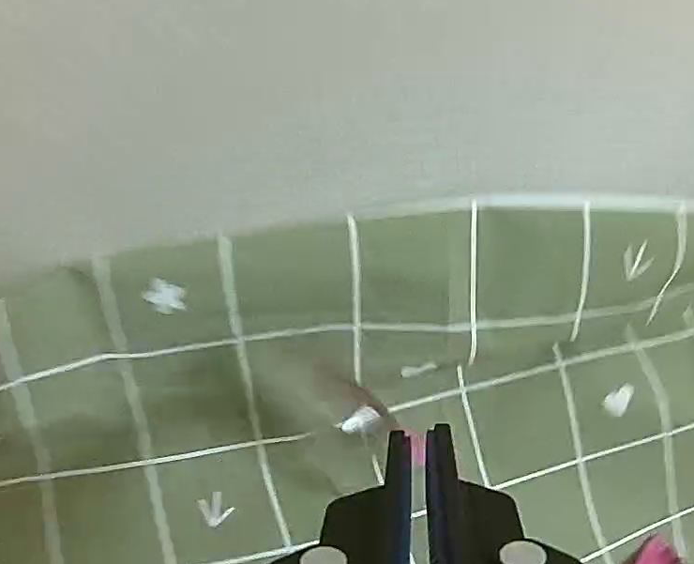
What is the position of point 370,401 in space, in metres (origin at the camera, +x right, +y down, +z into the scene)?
(0.010, 0.052, 0.252)

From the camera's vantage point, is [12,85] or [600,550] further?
[600,550]

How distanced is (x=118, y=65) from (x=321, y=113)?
0.231ft

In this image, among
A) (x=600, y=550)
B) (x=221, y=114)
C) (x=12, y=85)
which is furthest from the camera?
(x=600, y=550)

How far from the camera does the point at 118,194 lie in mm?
192

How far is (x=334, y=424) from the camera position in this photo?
25.1 cm

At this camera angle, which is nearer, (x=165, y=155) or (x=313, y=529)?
(x=165, y=155)

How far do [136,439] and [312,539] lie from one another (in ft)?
0.283

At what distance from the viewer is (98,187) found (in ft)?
0.613

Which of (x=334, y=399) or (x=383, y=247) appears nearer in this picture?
(x=383, y=247)

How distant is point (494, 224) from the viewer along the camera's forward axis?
0.731ft

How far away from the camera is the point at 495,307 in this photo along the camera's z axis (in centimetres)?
23.3

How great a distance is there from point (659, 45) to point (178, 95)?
188 millimetres

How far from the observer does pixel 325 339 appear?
23.4 cm

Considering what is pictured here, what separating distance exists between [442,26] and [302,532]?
20.1cm

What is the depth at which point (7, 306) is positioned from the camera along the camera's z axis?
0.198m

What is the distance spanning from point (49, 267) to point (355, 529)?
172 millimetres

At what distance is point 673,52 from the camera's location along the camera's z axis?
0.669 ft

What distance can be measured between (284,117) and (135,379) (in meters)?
0.121

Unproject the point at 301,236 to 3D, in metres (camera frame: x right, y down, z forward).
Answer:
(-0.017, -0.017, 0.216)

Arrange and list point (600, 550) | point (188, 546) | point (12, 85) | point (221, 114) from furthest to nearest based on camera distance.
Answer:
point (600, 550) > point (188, 546) > point (221, 114) > point (12, 85)

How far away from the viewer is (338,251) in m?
0.218

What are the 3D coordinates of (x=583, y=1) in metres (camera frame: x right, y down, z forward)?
(0.083, -0.103, 0.179)
